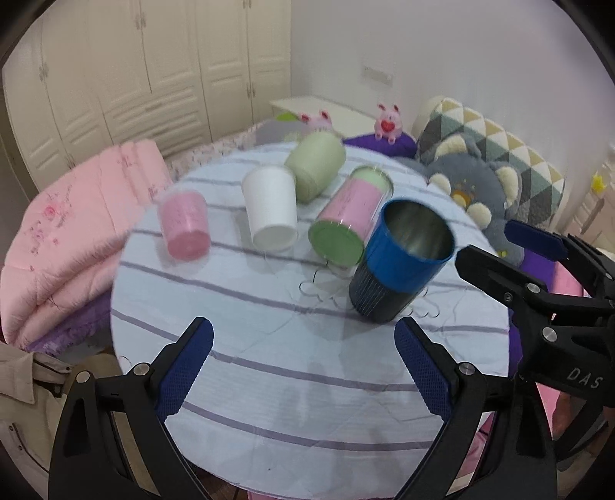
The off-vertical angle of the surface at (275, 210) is 73°.
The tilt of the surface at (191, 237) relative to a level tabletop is 84°.
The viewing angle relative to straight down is 41°.
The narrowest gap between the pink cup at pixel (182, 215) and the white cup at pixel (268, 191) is 0.047 m.
